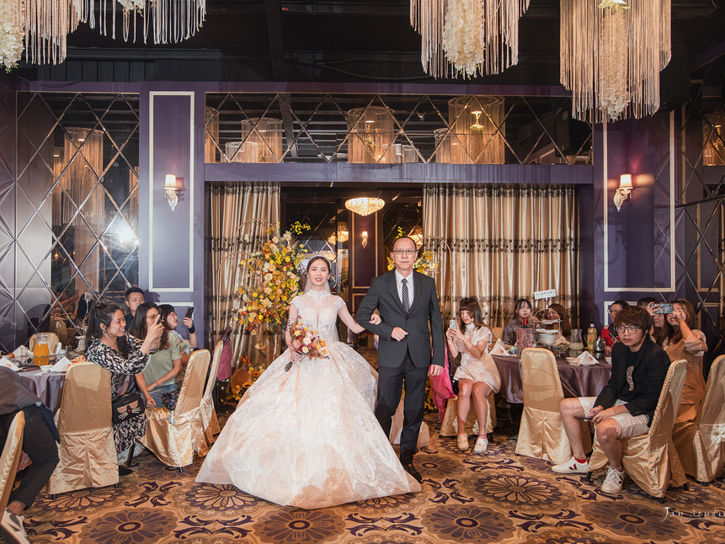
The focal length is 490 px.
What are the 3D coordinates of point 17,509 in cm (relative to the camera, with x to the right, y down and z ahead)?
(-177, 122, 245)

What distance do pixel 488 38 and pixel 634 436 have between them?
266 centimetres

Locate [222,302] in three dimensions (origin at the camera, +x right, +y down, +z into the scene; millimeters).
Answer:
(-1852, 407, 6433)

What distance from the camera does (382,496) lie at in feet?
10.2

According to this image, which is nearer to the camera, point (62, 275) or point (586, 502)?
point (586, 502)

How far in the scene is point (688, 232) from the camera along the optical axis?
19.1ft

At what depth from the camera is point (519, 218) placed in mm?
6618

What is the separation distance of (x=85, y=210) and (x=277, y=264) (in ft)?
8.55

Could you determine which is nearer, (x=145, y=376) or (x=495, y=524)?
(x=495, y=524)

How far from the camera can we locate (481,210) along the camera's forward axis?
6561 millimetres

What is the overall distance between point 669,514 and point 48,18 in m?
4.85

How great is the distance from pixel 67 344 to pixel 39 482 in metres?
3.67

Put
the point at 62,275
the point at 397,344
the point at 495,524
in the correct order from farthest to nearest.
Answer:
the point at 62,275
the point at 397,344
the point at 495,524

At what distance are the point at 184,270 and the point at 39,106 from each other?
8.91ft

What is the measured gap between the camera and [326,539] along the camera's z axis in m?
2.63

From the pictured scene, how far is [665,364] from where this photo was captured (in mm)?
3131

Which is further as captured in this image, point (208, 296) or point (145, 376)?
point (208, 296)

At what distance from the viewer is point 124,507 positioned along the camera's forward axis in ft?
9.88

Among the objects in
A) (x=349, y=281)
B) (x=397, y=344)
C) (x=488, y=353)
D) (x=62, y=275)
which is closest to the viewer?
(x=397, y=344)

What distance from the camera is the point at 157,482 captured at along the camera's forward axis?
343 centimetres

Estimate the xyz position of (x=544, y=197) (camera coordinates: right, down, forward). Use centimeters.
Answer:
(240, -99, 658)

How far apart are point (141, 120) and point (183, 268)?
1857mm

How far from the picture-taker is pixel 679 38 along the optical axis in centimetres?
564
